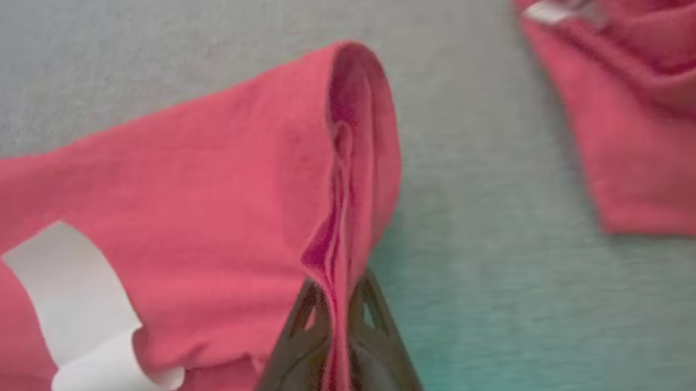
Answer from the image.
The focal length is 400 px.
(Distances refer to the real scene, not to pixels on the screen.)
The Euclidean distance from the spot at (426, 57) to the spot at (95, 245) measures 141mm.
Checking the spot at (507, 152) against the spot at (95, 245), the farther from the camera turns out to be the spot at (507, 152).
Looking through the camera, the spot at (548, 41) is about 159mm away.
